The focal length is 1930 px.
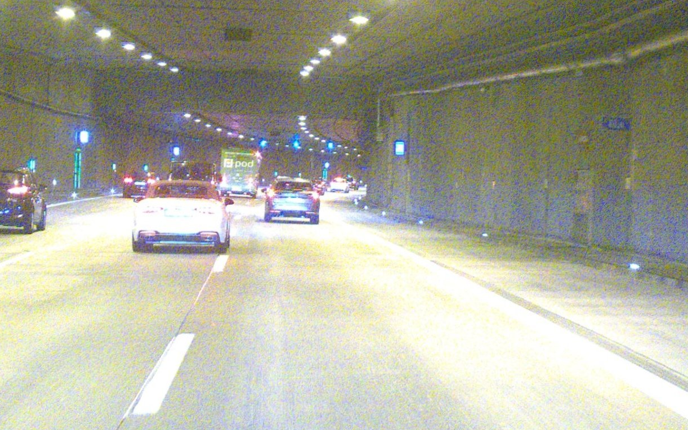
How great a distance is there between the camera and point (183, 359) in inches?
637

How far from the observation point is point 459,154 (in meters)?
71.3

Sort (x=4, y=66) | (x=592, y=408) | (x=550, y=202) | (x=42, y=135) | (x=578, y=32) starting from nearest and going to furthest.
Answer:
(x=592, y=408) < (x=578, y=32) < (x=550, y=202) < (x=4, y=66) < (x=42, y=135)

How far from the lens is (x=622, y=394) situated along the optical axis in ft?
45.5

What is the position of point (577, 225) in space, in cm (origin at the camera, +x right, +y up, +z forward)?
(519, -24, 4296)

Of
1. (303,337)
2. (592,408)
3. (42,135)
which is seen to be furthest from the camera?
(42,135)

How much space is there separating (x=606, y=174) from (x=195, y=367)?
2487cm

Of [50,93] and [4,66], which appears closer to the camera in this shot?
[4,66]

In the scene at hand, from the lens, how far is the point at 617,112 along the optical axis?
126 feet

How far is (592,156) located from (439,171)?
125 feet

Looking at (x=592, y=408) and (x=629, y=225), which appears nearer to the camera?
(x=592, y=408)

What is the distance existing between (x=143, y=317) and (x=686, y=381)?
24.6ft

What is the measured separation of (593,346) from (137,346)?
4.20 m

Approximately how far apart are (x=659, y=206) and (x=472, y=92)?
33395 mm

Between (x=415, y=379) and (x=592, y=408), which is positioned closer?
(x=592, y=408)

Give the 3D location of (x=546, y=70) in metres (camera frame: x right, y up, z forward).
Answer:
(5.08, 3.62, 48.49)

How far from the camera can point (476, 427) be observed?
11.9m

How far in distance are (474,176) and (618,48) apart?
28.9 metres

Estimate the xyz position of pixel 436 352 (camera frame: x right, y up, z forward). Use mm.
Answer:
(823, -1209, 17148)

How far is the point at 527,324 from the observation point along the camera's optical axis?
67.1 feet

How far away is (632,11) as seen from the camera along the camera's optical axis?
37.1 m

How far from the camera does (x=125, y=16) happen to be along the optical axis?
1918 inches

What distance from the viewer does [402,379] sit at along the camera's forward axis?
14.8m
